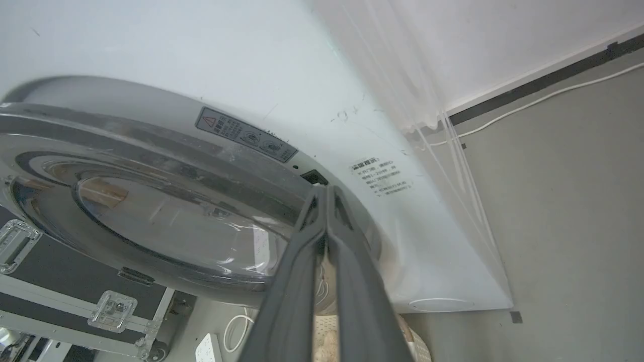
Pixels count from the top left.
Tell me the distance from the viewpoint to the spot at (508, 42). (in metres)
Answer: 0.576
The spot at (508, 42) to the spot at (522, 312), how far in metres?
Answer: 0.595
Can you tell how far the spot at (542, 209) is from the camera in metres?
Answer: 0.518
